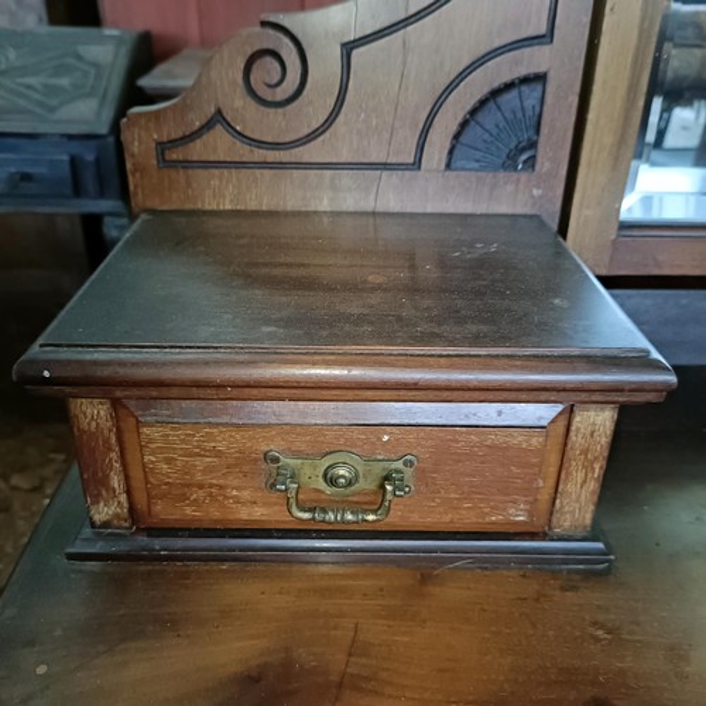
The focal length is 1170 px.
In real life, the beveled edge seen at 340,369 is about 13.5 in long.
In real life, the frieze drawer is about 9.6 in long.
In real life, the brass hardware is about 3.2 in long.
